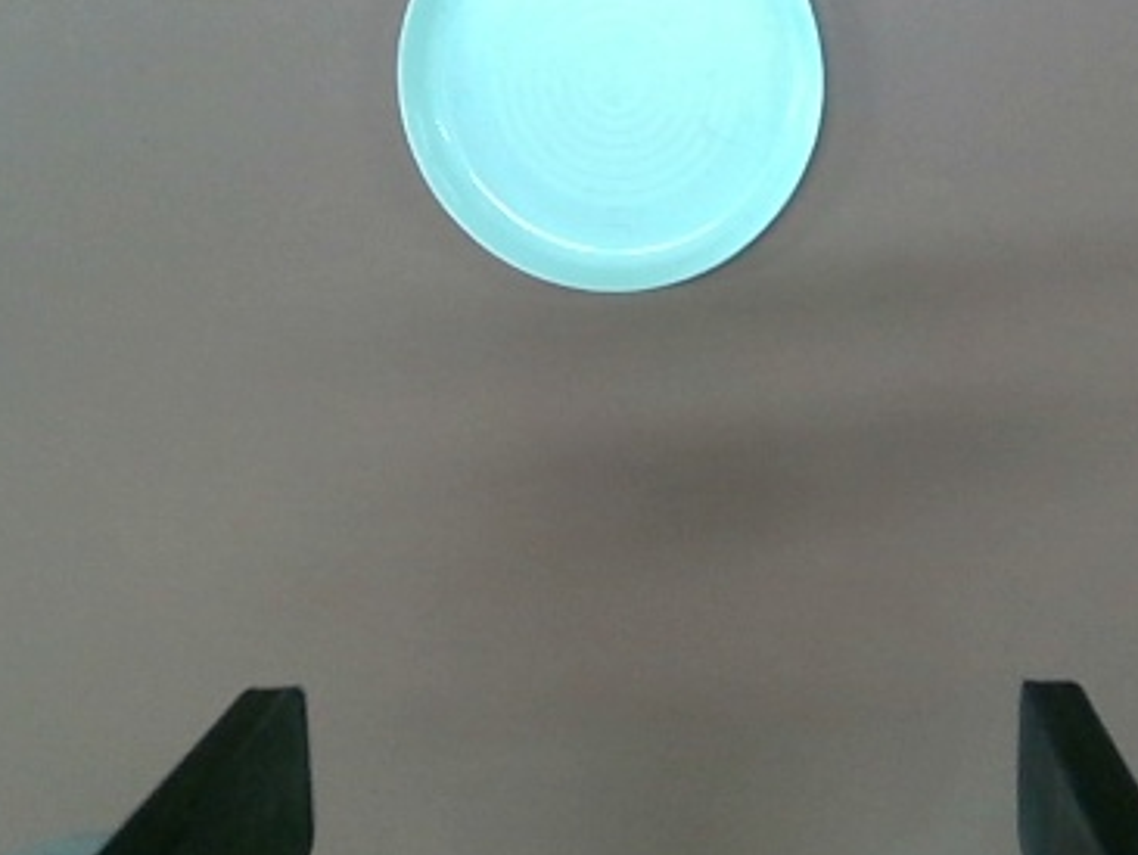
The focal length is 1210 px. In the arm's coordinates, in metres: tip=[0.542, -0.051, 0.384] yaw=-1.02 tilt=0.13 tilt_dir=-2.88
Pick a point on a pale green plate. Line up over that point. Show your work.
Pale green plate: at (610, 79)
Where the gripper would land: (749, 215)
Error right in the picture ≈ -0.060 m
Error up in the picture ≈ 0.059 m
Picture right, in the arm's axes = (cos(yaw), sin(yaw)) = (cos(-1.02), sin(-1.02)) = (0.523, -0.852)
Picture up, in the arm's axes = (-sin(yaw), cos(yaw)) = (0.852, 0.523)
Move = error right × picture right + error up × picture up = -0.060 × (0.523, -0.852) + 0.059 × (0.852, 0.523) = (0.019, 0.082) m
Target = tip + move = (0.542, -0.051) + (0.019, 0.082) = (0.561, 0.031) m
Length of the move = √(0.019² + 0.082²) = 0.084 m
Lined up before moving (within 0.02 m)? 0.084 ≥ 0.02, so no
